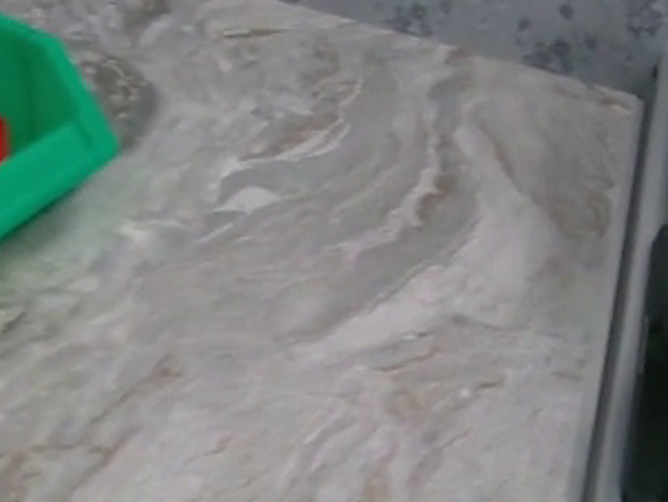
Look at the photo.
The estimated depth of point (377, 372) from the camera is 419 millimeters.
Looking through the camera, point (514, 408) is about 413 millimeters away.
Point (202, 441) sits 376 millimeters from the camera.
